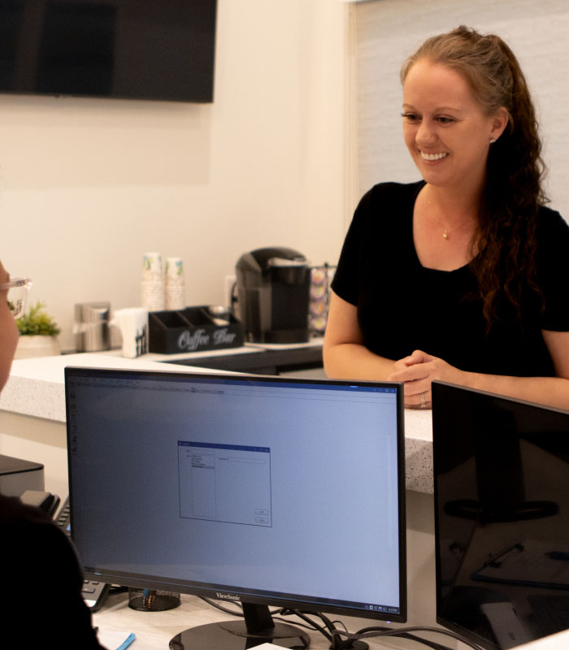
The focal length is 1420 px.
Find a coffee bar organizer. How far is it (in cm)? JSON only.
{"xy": [193, 331], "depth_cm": 443.1}
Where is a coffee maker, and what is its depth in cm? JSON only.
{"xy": [273, 295], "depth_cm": 469.0}
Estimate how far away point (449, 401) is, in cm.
221.7
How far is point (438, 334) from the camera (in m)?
2.824
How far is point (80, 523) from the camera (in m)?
2.474
